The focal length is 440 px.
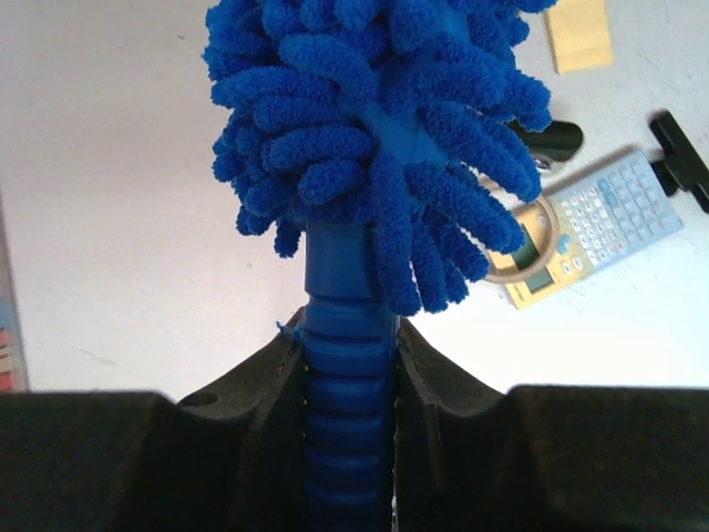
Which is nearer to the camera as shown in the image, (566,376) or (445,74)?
(445,74)

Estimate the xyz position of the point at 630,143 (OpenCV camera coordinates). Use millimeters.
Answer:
(251, -111, 392)

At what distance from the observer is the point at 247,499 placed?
6.1 centimetres

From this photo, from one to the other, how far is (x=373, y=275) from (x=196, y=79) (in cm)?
39.5

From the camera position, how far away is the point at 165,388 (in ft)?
1.391

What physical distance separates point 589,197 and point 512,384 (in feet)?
0.596

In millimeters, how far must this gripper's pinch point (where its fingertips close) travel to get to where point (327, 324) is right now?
47

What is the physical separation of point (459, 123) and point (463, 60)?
0.039ft

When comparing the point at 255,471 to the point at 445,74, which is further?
the point at 445,74

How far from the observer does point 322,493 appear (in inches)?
4.14

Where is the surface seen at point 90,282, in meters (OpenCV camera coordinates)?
(-0.261, 0.016, 0.425)

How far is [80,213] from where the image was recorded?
424 millimetres

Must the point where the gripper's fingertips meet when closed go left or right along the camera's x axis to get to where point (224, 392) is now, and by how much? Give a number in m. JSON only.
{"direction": "left", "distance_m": 0.022}

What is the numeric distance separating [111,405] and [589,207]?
16.46 inches

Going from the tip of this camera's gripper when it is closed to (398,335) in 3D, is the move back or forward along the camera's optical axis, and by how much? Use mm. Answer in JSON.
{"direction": "back", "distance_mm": 33}

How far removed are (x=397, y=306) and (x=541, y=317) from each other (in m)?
0.348

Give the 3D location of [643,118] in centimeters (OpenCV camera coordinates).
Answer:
(26.2, -13.4, 39.1)

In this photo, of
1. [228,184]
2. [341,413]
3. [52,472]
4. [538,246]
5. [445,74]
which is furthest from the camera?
[228,184]

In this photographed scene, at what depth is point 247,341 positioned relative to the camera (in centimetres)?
41.8

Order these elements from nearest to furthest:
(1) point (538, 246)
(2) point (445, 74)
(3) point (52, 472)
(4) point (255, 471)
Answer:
1. (3) point (52, 472)
2. (4) point (255, 471)
3. (2) point (445, 74)
4. (1) point (538, 246)

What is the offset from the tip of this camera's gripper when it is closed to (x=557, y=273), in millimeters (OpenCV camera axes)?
(182, -11, 235)

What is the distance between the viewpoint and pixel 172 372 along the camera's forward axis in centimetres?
42.3

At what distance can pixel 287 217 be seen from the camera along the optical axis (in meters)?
0.103

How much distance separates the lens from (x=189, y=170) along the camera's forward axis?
41.6 cm

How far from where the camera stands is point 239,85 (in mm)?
90

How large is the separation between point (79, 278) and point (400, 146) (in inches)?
17.32

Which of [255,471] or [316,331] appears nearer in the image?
[255,471]
